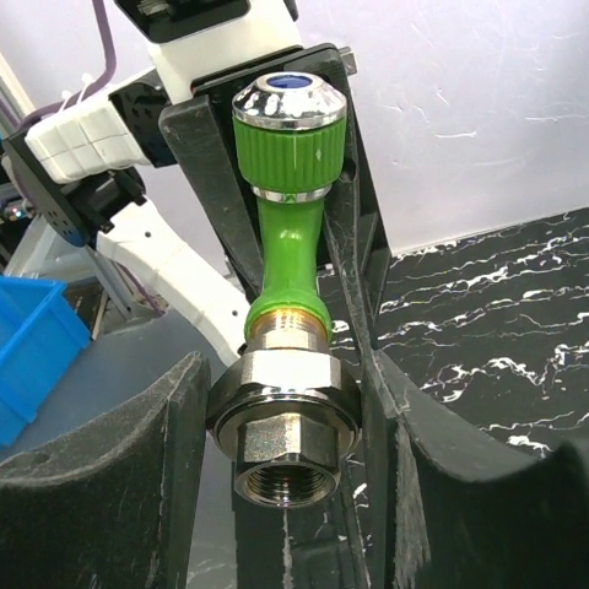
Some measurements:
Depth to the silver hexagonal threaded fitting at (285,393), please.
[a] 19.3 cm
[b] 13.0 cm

[b] 13.0 cm

